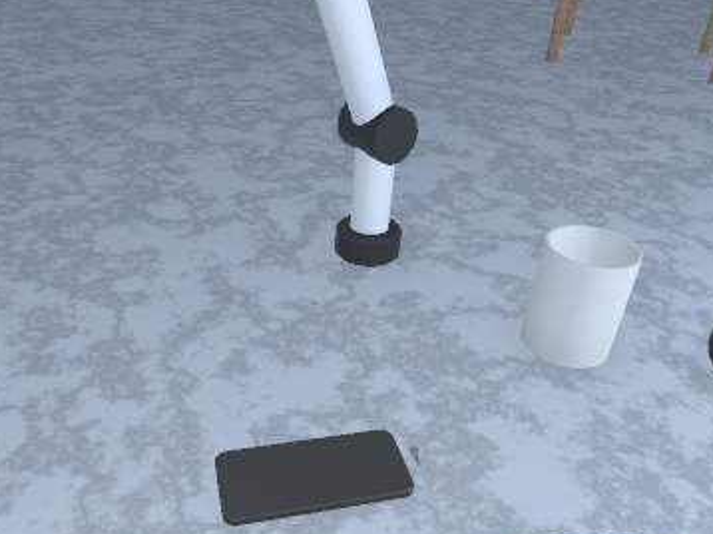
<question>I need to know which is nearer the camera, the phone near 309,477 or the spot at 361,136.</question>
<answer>Looks like the phone near 309,477.</answer>
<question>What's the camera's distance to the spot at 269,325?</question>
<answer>Estimated at 65.9cm.</answer>
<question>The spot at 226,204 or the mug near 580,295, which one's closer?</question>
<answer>The mug near 580,295 is nearer the lens.</answer>
